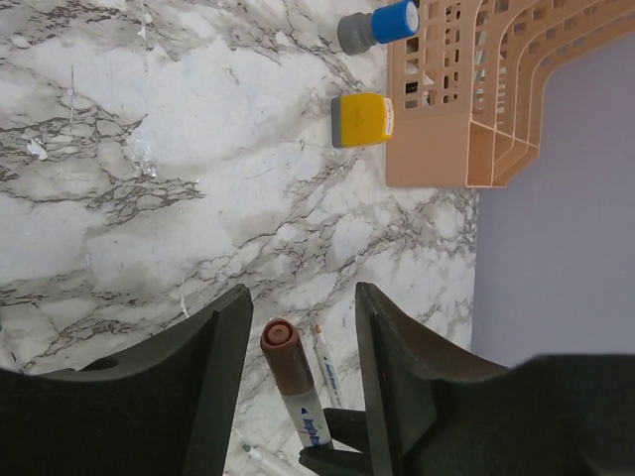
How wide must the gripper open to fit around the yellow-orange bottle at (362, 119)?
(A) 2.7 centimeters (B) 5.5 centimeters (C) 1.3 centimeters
B
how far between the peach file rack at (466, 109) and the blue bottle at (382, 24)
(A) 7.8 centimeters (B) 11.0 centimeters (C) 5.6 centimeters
B
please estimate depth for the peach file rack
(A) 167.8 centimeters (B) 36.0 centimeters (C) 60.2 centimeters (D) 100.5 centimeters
B
